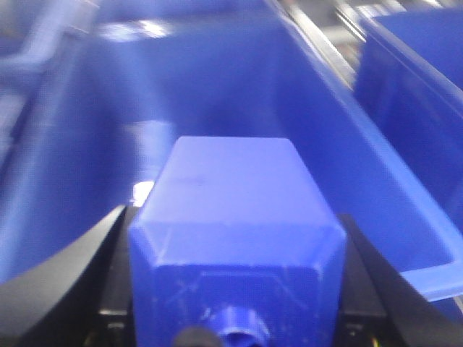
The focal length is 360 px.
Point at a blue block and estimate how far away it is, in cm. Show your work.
Location: (236, 235)
Edges: (130, 241), (343, 241)
Span in the image = 343 - 130 = 213 px
Real span: about 4.3 cm
Distance = focal length * real span / span in the image = 360 * 4.3 / 213 = 7.3 cm
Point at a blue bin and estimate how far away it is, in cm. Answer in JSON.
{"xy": [409, 86], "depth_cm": 48.1}
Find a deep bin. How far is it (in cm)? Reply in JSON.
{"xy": [152, 82], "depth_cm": 58.9}
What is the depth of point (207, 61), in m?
0.59
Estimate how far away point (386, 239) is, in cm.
33.9
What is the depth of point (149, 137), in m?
0.61
